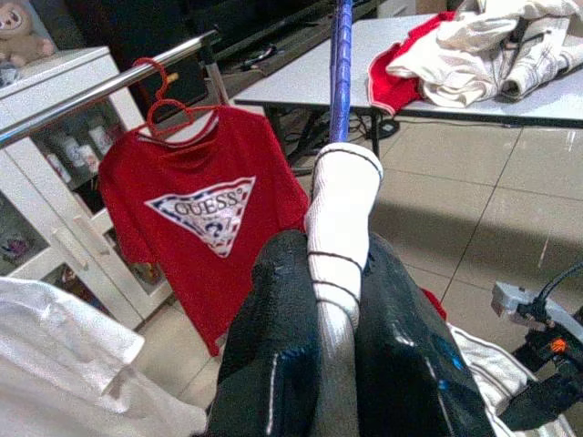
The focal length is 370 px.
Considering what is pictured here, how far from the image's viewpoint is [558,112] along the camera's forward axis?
59.8 cm

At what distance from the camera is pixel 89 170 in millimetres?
1081

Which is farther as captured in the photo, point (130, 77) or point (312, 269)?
point (130, 77)

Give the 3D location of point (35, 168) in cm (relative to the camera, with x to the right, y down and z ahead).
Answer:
(-64.4, -12.6, 89.5)

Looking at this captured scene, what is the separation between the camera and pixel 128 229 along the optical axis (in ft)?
2.446

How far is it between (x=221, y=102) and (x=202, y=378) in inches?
33.24

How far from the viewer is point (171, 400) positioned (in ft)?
2.307

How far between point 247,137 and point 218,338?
1.906 ft

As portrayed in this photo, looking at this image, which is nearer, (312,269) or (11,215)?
(312,269)

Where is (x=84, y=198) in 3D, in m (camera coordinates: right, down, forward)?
(-0.598, -0.061, 1.028)

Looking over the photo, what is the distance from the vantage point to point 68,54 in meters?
1.013

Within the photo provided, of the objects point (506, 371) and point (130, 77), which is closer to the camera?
point (506, 371)

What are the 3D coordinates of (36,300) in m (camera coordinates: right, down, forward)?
(-0.322, 0.101, 0.451)

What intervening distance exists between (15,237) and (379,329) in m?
1.186

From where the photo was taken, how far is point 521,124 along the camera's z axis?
2.076 ft

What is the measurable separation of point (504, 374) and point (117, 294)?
3.612ft

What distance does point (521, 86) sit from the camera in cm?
62.5

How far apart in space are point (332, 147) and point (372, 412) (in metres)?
0.058

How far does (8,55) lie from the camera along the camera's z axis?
3.357 feet

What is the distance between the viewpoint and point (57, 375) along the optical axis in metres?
0.523

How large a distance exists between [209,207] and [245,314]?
0.728 metres

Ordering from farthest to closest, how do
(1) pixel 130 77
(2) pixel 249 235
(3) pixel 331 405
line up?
(2) pixel 249 235 > (1) pixel 130 77 > (3) pixel 331 405

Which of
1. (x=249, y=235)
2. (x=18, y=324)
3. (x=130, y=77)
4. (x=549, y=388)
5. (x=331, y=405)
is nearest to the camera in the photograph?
(x=331, y=405)
